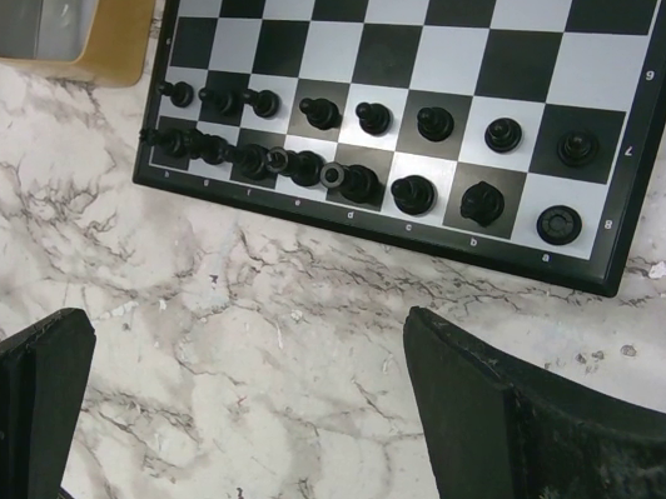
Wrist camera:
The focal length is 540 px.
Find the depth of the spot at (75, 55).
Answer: ~38.9 cm
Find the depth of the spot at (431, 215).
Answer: ~27.5 cm
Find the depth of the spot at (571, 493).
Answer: ~7.2 cm
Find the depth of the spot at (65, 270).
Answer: ~39.7 cm
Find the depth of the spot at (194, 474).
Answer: ~35.0 cm
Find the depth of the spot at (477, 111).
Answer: ~26.8 cm
